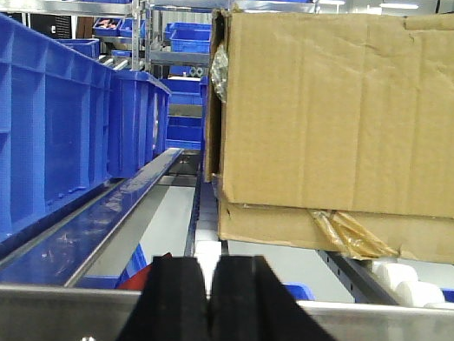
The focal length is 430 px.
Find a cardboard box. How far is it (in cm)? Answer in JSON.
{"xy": [345, 115], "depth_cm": 33.4}
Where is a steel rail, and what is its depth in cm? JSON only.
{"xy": [17, 333], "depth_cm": 18.8}
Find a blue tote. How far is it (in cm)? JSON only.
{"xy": [17, 123], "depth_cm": 32.5}
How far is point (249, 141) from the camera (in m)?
0.347
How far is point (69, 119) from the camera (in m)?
0.443
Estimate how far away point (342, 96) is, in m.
0.333
